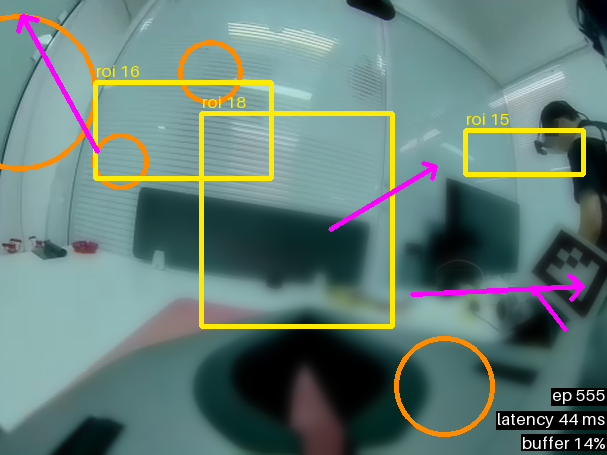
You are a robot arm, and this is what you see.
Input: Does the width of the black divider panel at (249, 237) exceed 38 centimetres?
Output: No
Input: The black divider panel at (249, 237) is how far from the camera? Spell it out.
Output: Fifty-nine centimetres
